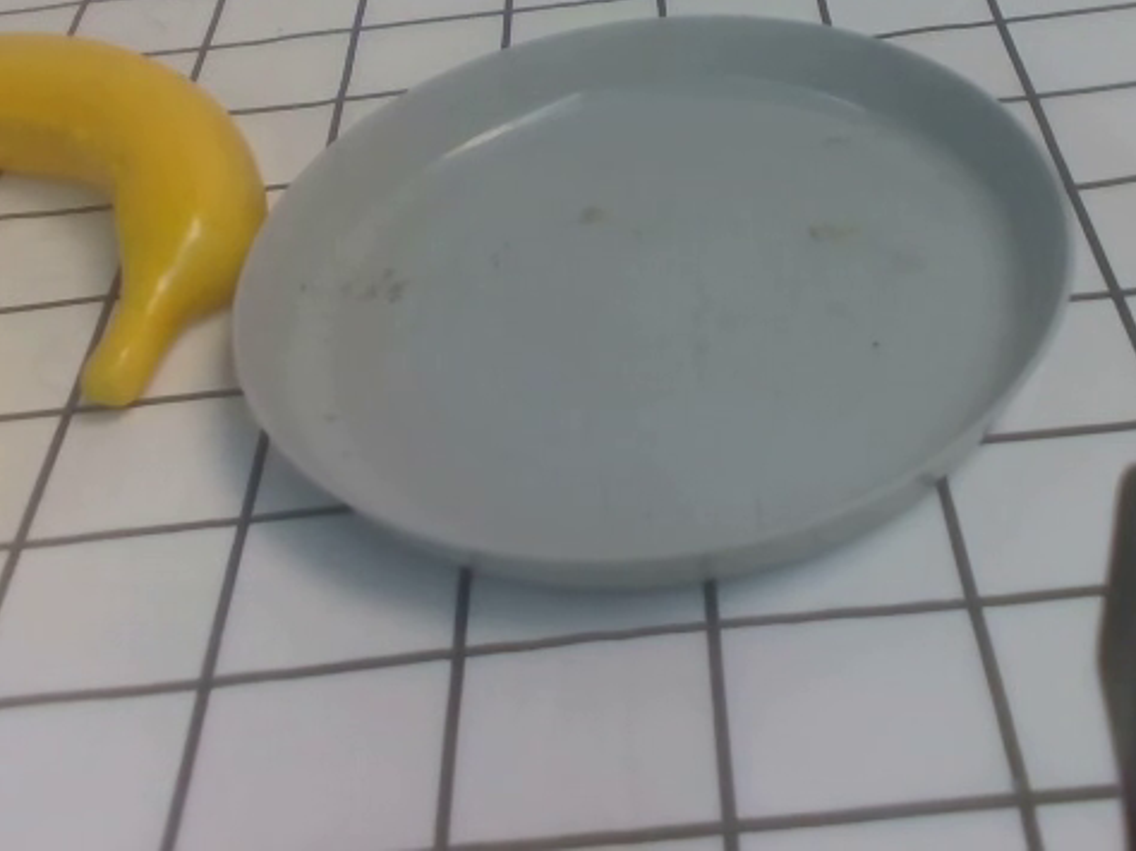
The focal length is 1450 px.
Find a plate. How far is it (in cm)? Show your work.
Position in the image: (653, 300)
Endpoints: (235, 354), (1067, 250)
Size in the image = sqrt((1067 - 235)**2 + (354 - 250)**2) = 838 px
Physical size ~ 18.4 cm
Depth = focal length * physical size / size in the image = 1450 * 18.4 / 838 = 31.8 cm
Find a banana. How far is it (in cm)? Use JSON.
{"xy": [92, 113], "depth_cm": 37.5}
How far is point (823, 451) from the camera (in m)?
0.300
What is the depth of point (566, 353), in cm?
33.1
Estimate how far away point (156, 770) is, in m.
0.266
